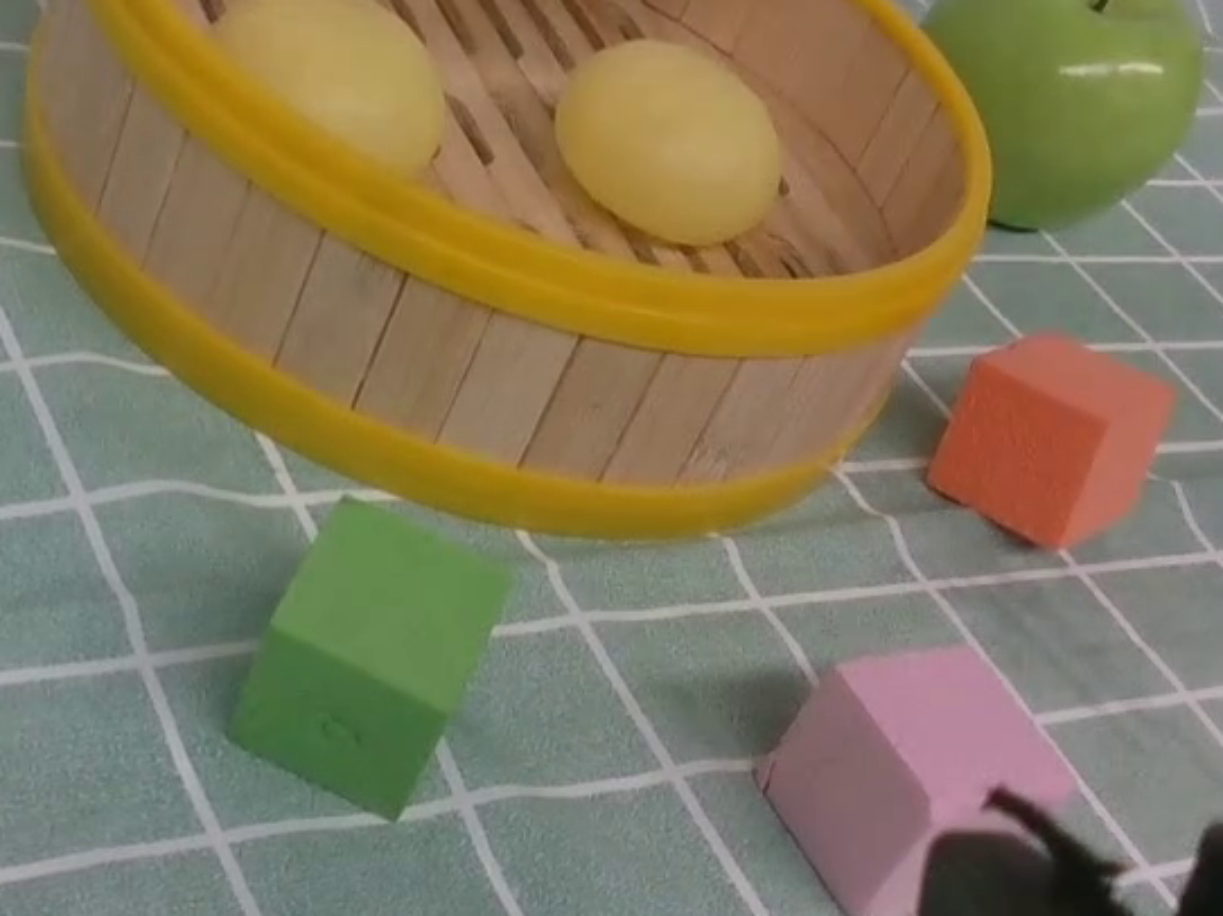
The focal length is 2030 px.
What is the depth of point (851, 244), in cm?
49.7
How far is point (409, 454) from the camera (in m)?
0.409
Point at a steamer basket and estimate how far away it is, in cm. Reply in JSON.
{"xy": [572, 380], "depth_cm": 39.7}
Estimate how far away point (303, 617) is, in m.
0.333
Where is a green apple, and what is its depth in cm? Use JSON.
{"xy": [1063, 34], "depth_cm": 54.0}
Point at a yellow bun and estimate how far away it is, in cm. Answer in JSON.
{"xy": [662, 113], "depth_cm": 46.3}
